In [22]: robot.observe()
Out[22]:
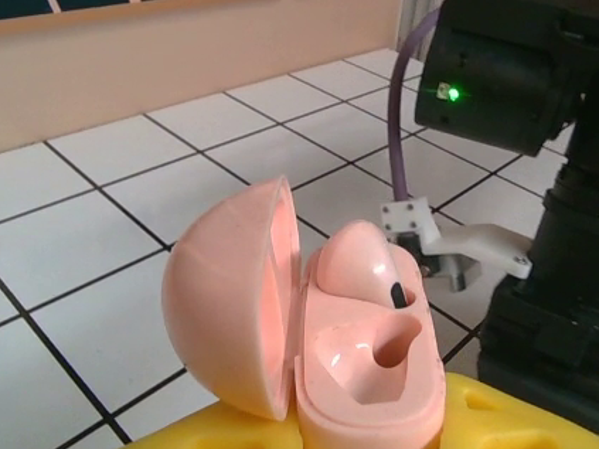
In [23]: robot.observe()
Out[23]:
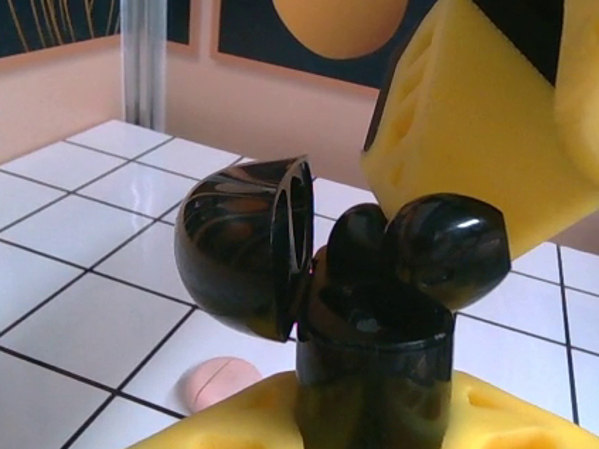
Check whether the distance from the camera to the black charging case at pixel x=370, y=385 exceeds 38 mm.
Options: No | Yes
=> Yes
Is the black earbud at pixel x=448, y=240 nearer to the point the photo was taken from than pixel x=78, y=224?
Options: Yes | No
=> Yes
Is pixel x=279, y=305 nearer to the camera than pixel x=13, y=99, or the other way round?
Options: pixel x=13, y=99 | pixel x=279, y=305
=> pixel x=279, y=305
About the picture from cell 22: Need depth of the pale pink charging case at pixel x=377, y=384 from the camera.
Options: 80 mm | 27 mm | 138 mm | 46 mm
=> 80 mm
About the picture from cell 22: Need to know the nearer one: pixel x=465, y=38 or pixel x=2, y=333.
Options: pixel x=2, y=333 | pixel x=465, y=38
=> pixel x=465, y=38
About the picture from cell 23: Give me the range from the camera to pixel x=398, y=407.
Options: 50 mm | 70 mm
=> 70 mm
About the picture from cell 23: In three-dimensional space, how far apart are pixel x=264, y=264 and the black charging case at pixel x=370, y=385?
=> 22 mm.
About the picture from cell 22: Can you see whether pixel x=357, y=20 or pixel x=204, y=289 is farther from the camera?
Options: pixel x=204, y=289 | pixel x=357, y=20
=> pixel x=357, y=20
